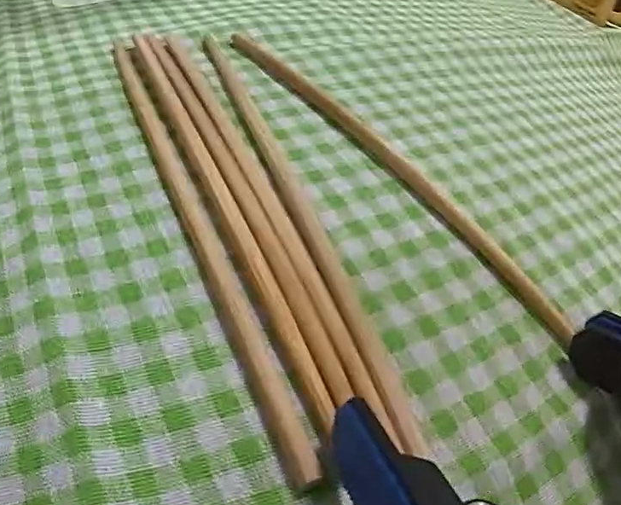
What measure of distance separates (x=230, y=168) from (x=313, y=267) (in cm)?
5.1

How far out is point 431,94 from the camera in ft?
0.853

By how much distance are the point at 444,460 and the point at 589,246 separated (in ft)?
0.410

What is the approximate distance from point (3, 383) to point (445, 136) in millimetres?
205

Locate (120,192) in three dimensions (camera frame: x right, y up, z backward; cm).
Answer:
(-6.6, 2.2, -17.4)

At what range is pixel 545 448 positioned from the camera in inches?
5.35

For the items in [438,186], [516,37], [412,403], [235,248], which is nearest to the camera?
[412,403]

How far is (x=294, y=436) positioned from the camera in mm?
122

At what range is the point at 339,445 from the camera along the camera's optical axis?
4.52 inches

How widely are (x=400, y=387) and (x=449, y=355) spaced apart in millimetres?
23

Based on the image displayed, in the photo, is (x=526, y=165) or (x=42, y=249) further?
(x=526, y=165)

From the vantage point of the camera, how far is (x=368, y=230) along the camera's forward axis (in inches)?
7.12

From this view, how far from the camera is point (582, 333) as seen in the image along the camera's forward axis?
0.503 ft

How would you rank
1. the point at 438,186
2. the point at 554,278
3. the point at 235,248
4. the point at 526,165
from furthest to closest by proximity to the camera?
the point at 526,165, the point at 438,186, the point at 554,278, the point at 235,248

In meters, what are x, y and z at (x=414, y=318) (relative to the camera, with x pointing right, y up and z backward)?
(0.032, -0.020, -0.159)

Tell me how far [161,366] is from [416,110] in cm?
17.6

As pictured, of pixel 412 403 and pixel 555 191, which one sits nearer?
pixel 412 403

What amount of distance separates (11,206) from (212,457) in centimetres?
11.3

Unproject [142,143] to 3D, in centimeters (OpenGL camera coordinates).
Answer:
(-6.4, 4.3, -19.4)

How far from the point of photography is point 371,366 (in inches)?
5.58

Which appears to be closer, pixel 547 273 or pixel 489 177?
pixel 547 273

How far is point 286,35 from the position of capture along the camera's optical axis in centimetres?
28.2

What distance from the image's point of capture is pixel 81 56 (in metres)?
0.240
